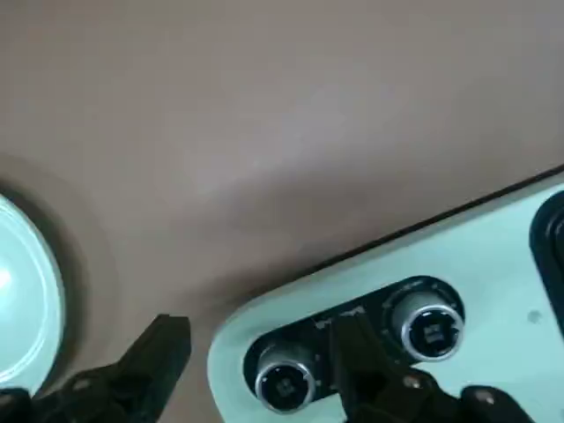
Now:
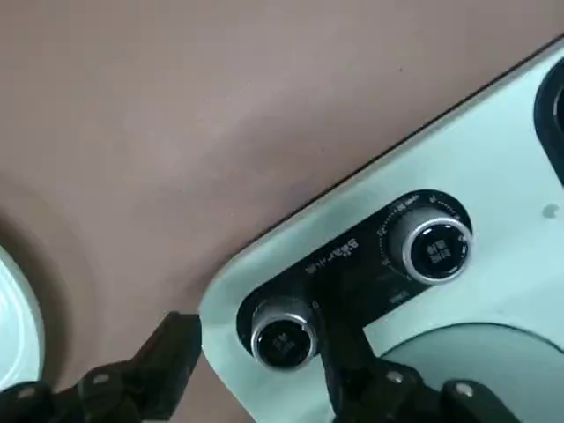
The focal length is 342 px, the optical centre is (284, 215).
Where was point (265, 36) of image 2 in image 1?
[316, 117]
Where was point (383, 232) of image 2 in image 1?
[388, 305]
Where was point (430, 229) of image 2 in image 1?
[429, 313]
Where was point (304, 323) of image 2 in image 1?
[306, 372]
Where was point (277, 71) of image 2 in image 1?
[320, 147]
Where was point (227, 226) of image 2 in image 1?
[249, 269]
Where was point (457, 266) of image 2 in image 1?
[447, 350]
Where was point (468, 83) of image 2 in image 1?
[480, 189]
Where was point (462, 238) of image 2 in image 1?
[454, 326]
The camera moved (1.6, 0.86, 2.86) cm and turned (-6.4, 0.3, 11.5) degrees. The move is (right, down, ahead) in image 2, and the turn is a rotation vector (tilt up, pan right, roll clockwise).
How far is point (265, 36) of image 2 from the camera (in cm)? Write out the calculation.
Match in image 1: (316, 117)
Lens distortion: small
Without the rotation = (316, 117) rotated by (6.4, -0.3, -11.5) degrees = (291, 70)
Parallax in y = 70 - 36 = 34 px
Pixels from centre = 70 - 215 = -145 px
Depth = (focal length · move down - pixels from centre · move ahead) / parallax = (342 · 0.86 - (-145) · 2.86) / 34 = (294.12 - (-414.7)) / 34 = 708.82 / 34 = 20.8 cm
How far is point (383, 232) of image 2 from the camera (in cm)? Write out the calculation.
Match in image 1: (388, 305)
Lens distortion: small
Without the rotation = (388, 305) rotated by (6.4, -0.3, -11.5) degrees = (396, 244)
Parallax in x = 396 - 383 = 13 px
Pixels from centre = 396 - 284 = 112 px
Depth = (focal length · move right - pixels from centre · move ahead) / parallax = (342 · 1.6 - 112 · 2.86) / 13 = (547.2 - 320.32) / 13 = 226.88 / 13 = 17.5 cm
